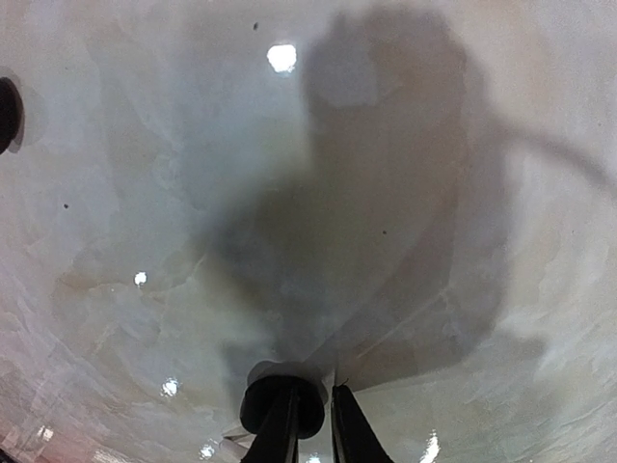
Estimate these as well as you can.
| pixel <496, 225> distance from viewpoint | 0.071 meters. |
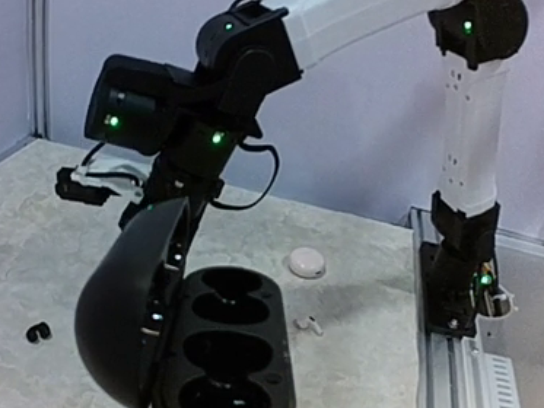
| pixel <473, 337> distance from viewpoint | 0.583 meters. |
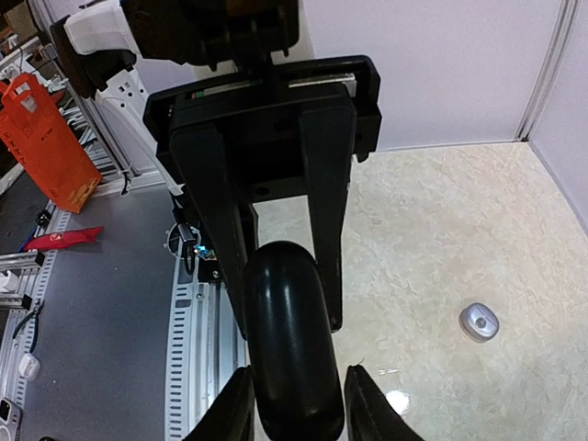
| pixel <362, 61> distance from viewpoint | 0.116 meters. |
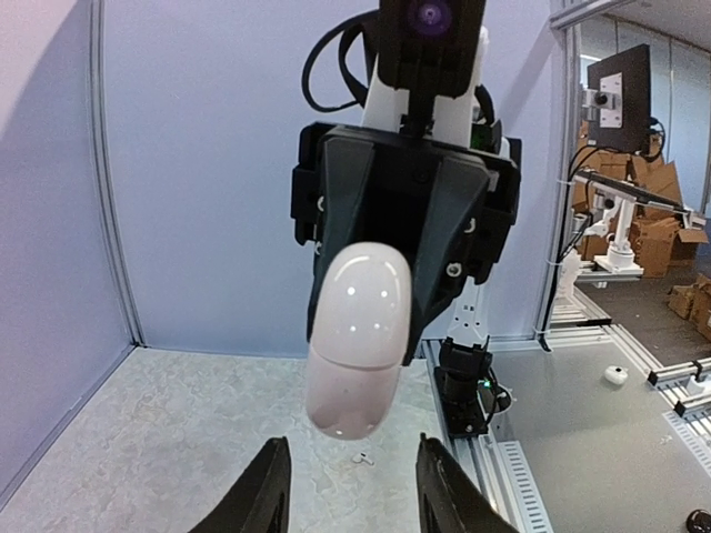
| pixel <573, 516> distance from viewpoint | 0.383 meters. |
